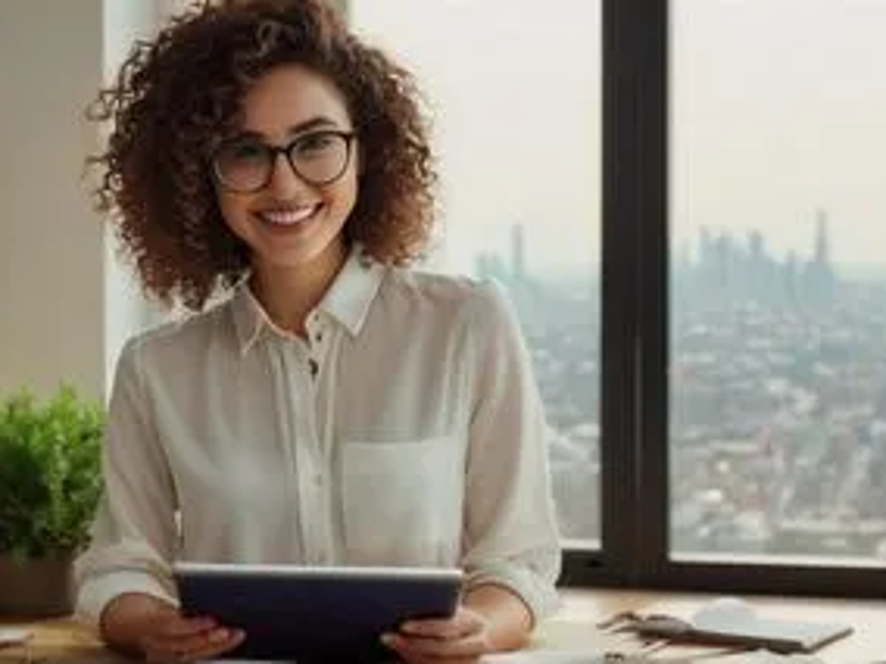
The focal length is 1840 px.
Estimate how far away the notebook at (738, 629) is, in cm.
228.1
